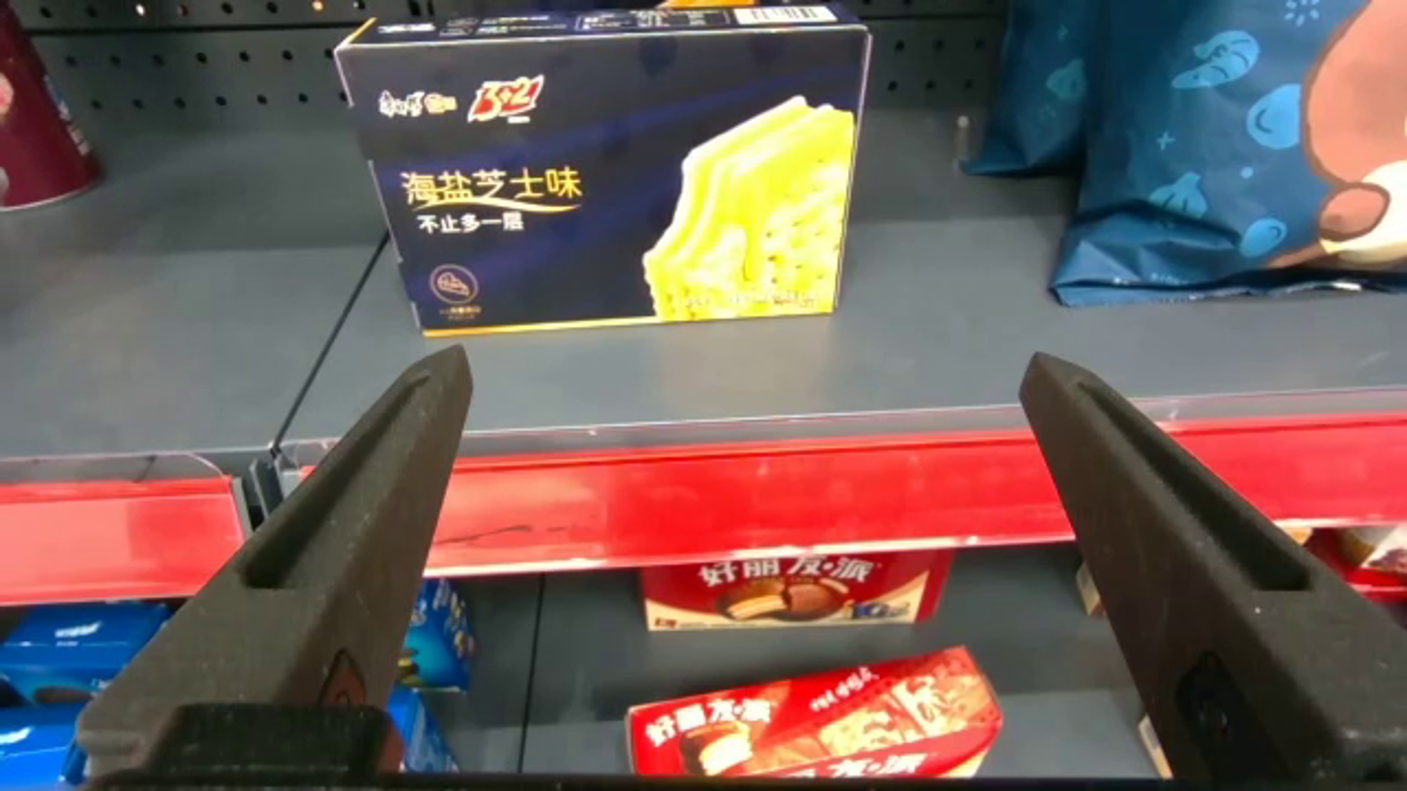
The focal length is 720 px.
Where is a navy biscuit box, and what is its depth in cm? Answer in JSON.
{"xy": [605, 179], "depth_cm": 25.5}
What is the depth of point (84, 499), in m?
0.225
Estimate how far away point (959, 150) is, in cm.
41.6
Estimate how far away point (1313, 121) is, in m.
0.239
